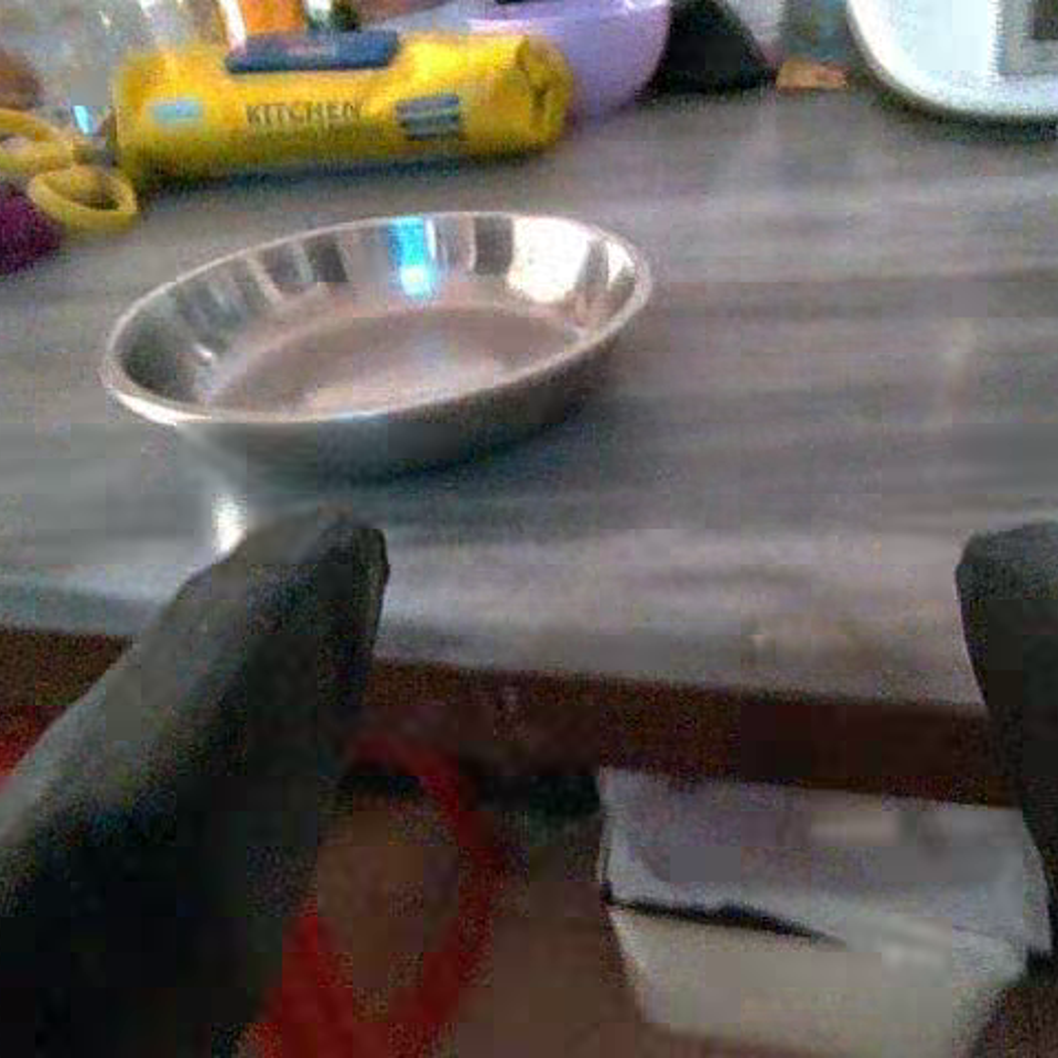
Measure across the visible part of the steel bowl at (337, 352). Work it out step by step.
Real size ~ 13.8 cm
Edges: (108, 387), (642, 307)
Size in pixels = sqrt((642 - 108)**2 + (387 - 307)**2) = 540 px
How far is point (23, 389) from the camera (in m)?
0.314
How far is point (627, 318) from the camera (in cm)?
22.6
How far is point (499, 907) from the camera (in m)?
0.902
